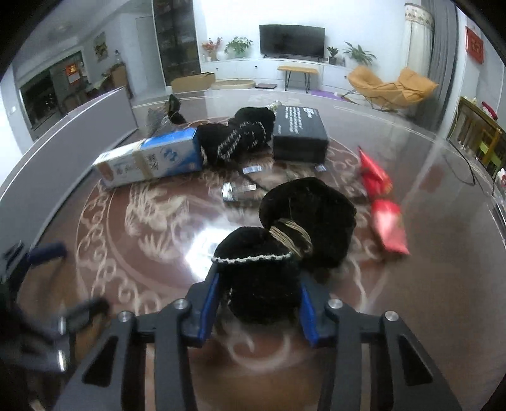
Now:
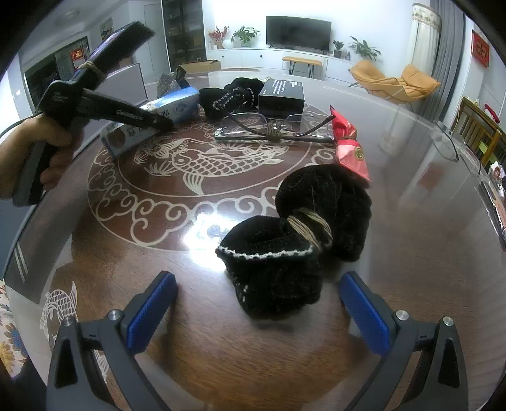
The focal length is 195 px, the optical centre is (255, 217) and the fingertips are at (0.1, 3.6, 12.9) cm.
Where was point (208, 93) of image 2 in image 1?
[210, 131]
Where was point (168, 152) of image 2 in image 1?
[165, 220]
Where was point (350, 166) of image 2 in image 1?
[392, 242]
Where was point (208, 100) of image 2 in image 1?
[210, 141]
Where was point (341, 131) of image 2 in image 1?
[375, 183]
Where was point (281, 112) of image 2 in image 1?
[300, 153]
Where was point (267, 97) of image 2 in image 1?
[284, 138]
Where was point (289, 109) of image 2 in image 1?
[309, 150]
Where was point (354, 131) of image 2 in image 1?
[390, 185]
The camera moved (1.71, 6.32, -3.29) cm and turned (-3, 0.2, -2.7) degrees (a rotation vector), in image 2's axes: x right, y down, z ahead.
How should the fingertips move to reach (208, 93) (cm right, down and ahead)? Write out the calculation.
Same point in image 1: (210, 131)
Lens distortion: too large to triangulate
Depth ≈ 21.9 cm
Right of the camera ≈ -6.4 cm
Down from the camera ≈ -16.9 cm
From the fingertips = (right, down, depth) - fingertips = (-6.4, -16.9, 21.9) - (0.1, 3.6, 12.9) = (-6.5, -20.5, 9.0) cm
If I closed now, would that point be between the fingertips? no
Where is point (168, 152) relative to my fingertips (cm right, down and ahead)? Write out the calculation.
Same point in image 1: (165, 220)
Lens distortion: too large to triangulate
Depth ≈ 19.9 cm
Right of the camera ≈ -10.0 cm
Down from the camera ≈ -7.5 cm
From the fingertips = (right, down, depth) - fingertips = (-10.0, -7.5, 19.9) - (0.1, 3.6, 12.9) = (-10.1, -11.1, 7.0) cm
If I closed now, would that point be between the fingertips? no
